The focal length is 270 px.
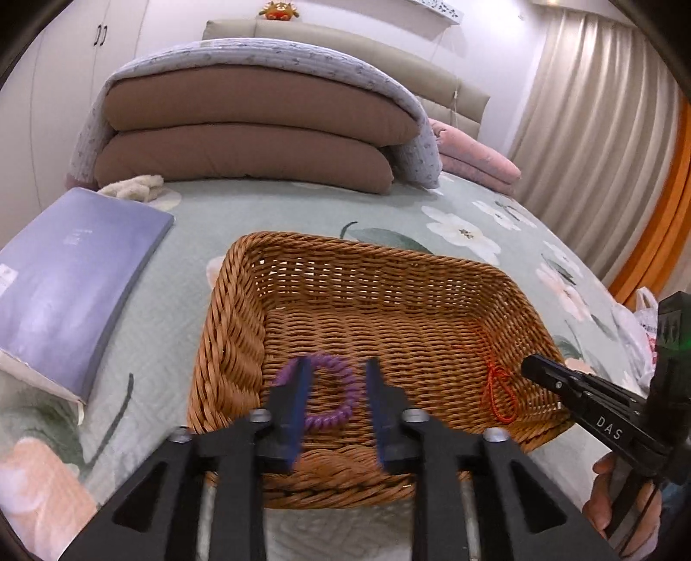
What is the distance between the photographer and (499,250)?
510mm

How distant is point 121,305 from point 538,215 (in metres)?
2.258

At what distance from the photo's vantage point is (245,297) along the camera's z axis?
0.567 ft

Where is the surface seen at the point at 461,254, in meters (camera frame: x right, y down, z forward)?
(0.211, -0.070, 0.426)

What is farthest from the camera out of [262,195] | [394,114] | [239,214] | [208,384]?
[394,114]

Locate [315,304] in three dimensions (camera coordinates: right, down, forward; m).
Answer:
(-0.022, 0.008, 0.234)

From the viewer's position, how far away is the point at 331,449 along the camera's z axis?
0.147 metres

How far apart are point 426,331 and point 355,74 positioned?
46.6 cm

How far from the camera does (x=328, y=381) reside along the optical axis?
0.183 meters

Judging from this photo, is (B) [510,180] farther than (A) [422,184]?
Yes

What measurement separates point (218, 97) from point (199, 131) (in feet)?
0.228

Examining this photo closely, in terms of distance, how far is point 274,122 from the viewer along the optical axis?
1.291 ft

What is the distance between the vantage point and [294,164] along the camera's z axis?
0.442m

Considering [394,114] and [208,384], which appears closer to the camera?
[208,384]

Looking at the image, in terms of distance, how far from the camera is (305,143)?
429 mm

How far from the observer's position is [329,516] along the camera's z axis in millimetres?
121

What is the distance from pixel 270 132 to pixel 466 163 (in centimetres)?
105.8

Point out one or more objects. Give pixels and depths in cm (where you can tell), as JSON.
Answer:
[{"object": "grey quilt", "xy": [259, 130], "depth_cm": 39.0}, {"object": "blue book", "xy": [69, 276]}, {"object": "red cord", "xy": [497, 389]}, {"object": "wicker basket", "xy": [242, 302], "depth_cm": 16.5}, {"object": "white plastic bag", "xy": [639, 328]}, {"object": "purple coil bracelet", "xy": [341, 406]}]
